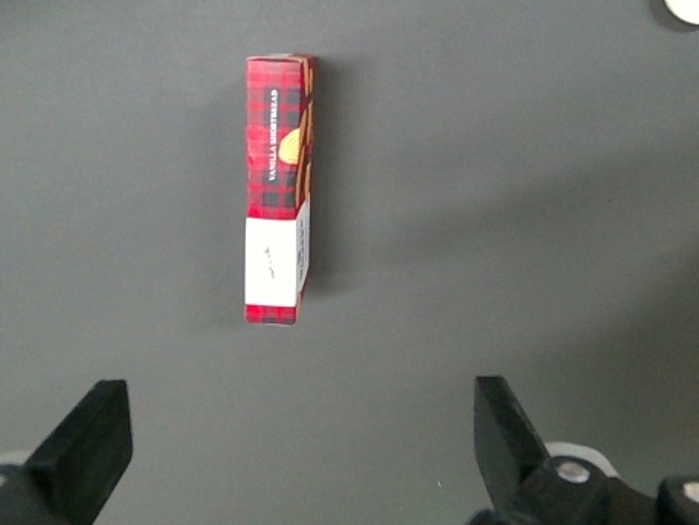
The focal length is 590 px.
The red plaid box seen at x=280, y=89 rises 9.6 centimeters from the tabletop.
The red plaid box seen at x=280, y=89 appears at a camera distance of 43.0 centimeters.
